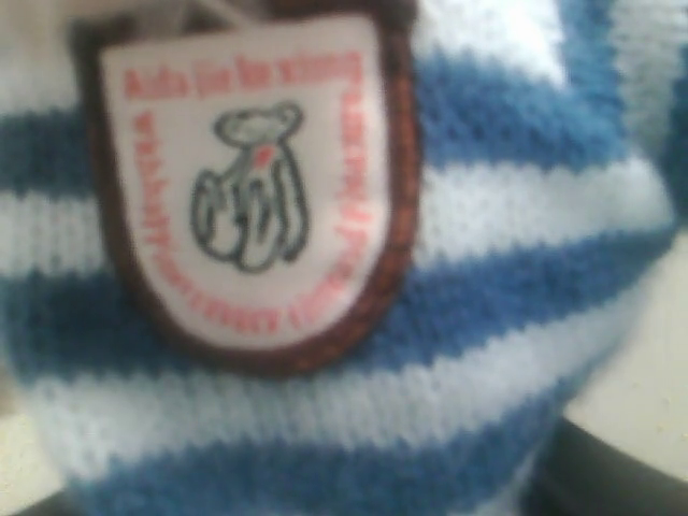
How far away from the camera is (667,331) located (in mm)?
211

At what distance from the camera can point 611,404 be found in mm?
220

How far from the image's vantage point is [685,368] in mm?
211

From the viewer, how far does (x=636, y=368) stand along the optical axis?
0.215m

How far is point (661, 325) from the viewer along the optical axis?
21.1cm

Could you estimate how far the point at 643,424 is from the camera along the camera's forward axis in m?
0.218

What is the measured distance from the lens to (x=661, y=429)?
8.53 inches
